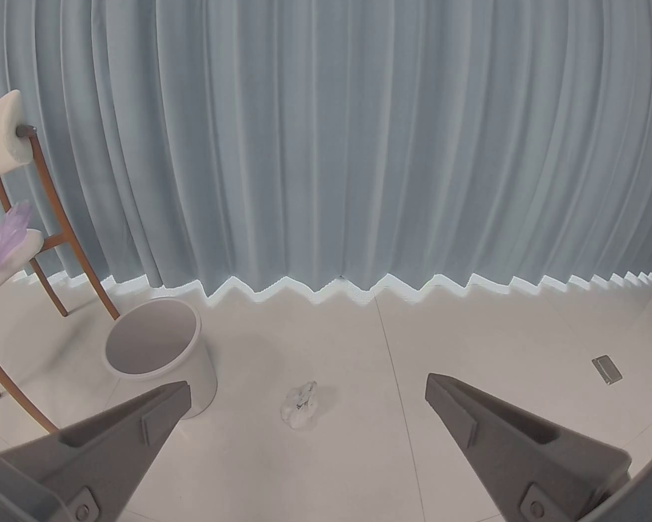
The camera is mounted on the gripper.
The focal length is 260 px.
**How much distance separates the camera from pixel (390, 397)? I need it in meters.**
About 0.615 m

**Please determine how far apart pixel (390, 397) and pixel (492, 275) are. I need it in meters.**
About 0.691 m

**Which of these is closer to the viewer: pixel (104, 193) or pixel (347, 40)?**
Pixel (347, 40)

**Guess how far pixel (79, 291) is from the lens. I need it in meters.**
About 0.858 m

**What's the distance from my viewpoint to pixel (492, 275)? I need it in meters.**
About 0.963 m

